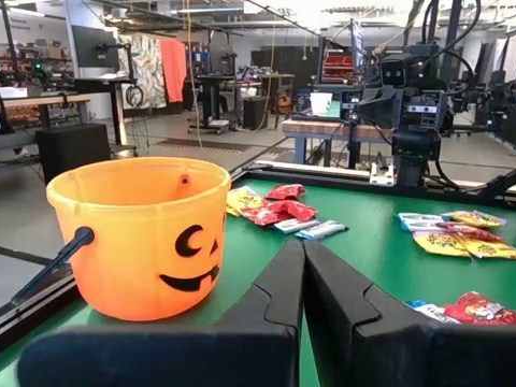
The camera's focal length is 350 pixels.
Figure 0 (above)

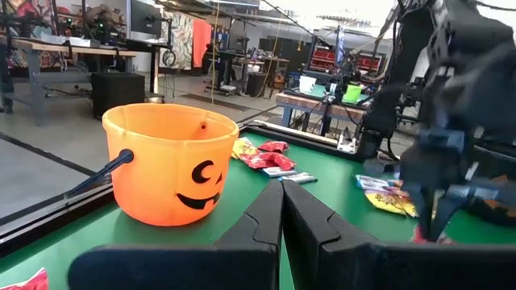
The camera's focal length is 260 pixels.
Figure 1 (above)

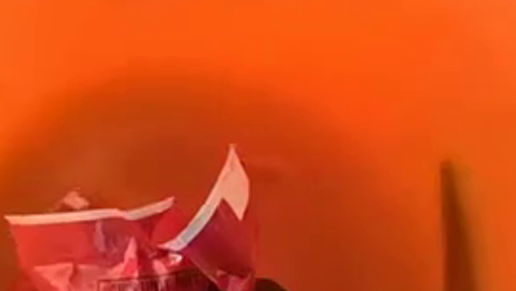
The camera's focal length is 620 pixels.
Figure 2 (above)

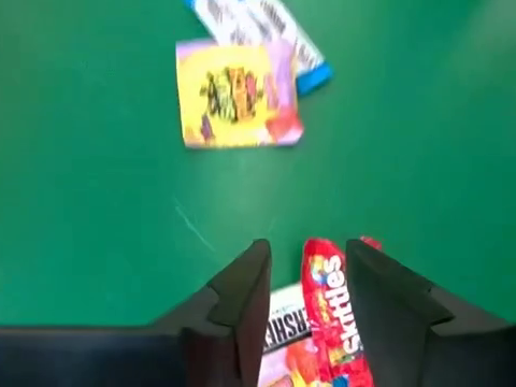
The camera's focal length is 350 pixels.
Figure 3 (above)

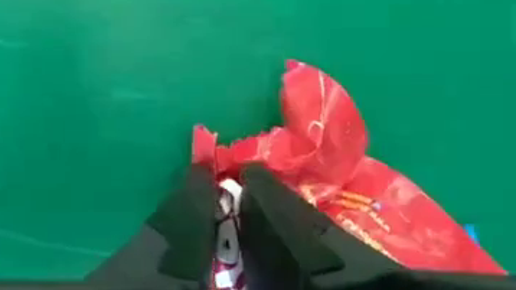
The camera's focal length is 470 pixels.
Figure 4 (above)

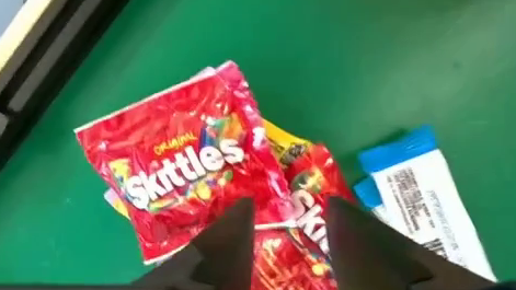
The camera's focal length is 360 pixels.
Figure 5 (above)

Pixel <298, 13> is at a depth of 17 cm.
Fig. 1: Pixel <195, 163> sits 30 cm from the camera.
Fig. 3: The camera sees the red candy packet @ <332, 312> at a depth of 21 cm.
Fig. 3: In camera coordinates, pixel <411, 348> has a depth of 6 cm.
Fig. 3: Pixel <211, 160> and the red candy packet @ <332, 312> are 12 cm apart.
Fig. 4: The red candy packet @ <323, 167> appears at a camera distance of 12 cm.
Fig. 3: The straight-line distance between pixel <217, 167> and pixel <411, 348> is 19 cm.
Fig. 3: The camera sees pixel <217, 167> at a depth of 23 cm.
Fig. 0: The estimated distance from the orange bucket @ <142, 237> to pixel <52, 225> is 278 cm.
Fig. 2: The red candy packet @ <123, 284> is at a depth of 11 cm.
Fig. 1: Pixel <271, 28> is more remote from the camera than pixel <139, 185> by 488 cm.
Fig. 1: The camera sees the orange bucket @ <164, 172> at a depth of 29 cm.
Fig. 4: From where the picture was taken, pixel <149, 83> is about 11 cm away.
